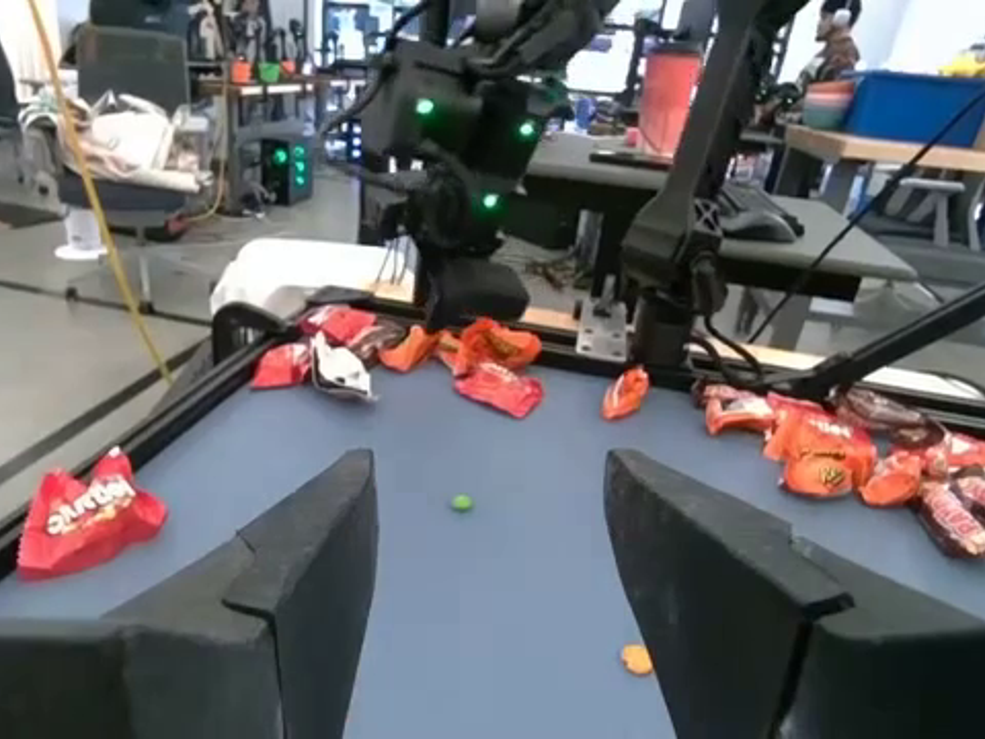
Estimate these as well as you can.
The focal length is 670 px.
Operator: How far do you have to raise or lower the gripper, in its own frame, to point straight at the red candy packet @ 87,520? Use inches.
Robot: It's 6 in down in the gripper's frame.
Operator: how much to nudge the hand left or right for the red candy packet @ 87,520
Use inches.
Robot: 8 in left.
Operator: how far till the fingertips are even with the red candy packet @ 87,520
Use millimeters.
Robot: 225 mm or so.
